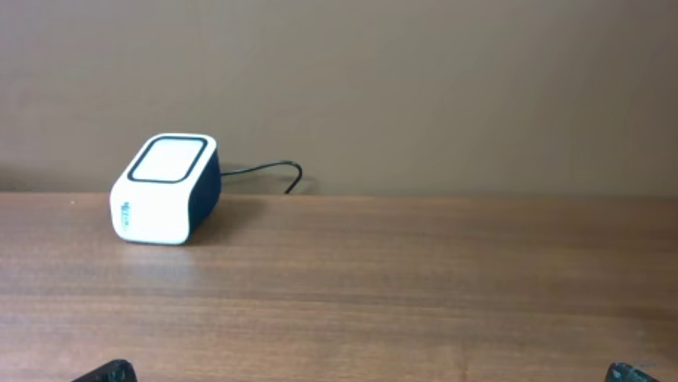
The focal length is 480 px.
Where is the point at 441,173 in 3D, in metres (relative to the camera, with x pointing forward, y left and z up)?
(0.628, -0.137, 0.022)

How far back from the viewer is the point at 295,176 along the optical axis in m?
0.647

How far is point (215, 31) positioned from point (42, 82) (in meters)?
0.239

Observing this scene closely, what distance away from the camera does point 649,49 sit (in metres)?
0.544

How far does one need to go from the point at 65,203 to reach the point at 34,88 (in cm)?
15.1

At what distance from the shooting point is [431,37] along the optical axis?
0.563 metres

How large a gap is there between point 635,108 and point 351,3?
37.0 cm

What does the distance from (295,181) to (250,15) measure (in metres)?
0.210

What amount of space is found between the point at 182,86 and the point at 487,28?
1.240ft

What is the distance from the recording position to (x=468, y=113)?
0.595 metres

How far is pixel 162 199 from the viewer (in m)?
0.513

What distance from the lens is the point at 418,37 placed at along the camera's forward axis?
0.566 m

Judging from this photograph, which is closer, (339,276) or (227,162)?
(339,276)

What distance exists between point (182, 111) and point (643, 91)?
57.4cm

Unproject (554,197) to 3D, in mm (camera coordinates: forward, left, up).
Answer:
(623, -288, -9)

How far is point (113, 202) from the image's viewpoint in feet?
1.727

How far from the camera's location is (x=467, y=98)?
58.7 cm

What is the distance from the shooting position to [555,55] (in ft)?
1.829

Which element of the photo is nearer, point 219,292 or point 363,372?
point 363,372

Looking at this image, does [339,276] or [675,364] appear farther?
[339,276]

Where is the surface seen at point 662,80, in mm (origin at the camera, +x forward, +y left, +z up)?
(556, -390, 133)

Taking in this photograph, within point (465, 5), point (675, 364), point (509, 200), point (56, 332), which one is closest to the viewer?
point (675, 364)

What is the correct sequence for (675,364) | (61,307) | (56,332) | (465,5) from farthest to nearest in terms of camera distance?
(465,5), (61,307), (56,332), (675,364)
